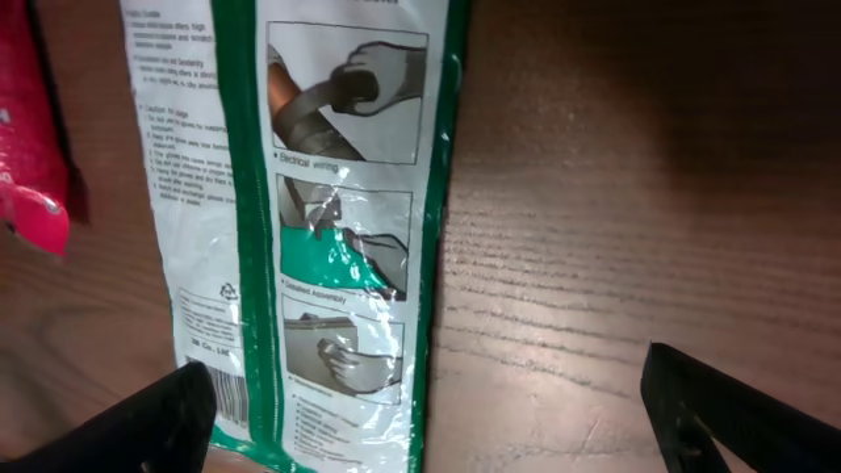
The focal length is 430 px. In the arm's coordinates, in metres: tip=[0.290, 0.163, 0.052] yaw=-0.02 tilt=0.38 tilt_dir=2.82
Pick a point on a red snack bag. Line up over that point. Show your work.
Red snack bag: at (33, 170)
Spot straight below the gripper: (481, 279)
Gap right in the image ≈ -0.208 m
Gap up in the image ≈ 0.029 m
Image right, in the arm's axes = (cos(yaw), sin(yaw)) = (cos(-0.02), sin(-0.02)) = (1.000, -0.020)
Image up, in the arm's axes = (-sin(yaw), cos(yaw)) = (0.020, 1.000)
Move = gap right · image right + gap up · image up = -0.208 · (1.000, -0.020) + 0.029 · (0.020, 1.000) = (-0.207, 0.033) m
Goal = tip + move = (0.290, 0.163) + (-0.207, 0.033) = (0.083, 0.196) m
Distance to move = √((-0.207)² + 0.033²) = 0.210 m
Lined up before moving (within 0.02 m)? 0.210 ≥ 0.02, so no
